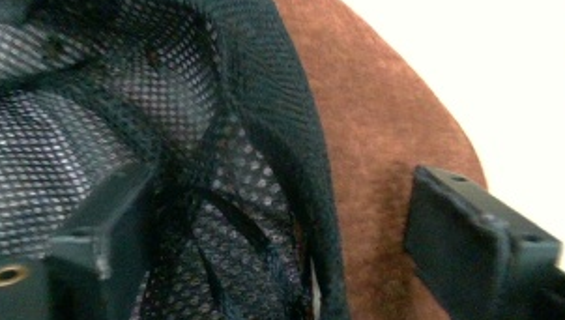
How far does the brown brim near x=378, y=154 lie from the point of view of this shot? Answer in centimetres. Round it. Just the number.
11

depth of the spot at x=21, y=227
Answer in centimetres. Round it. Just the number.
9

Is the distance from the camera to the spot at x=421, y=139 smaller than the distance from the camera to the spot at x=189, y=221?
nope

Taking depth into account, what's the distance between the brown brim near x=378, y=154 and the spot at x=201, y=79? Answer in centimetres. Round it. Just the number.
5

